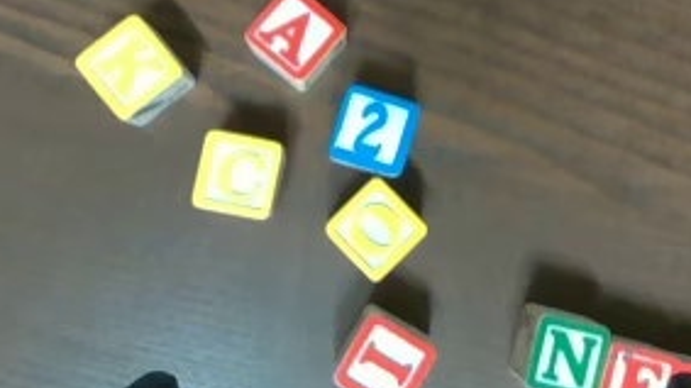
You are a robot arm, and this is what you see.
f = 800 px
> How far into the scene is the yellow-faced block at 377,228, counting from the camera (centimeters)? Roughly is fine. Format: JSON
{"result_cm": 31}
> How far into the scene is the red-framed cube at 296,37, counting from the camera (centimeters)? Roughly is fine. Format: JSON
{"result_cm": 31}
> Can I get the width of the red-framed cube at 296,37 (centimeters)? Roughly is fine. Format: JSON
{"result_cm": 3}
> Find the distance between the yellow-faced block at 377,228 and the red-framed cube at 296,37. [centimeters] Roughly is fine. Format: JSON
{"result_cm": 8}
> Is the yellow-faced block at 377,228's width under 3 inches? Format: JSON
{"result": true}
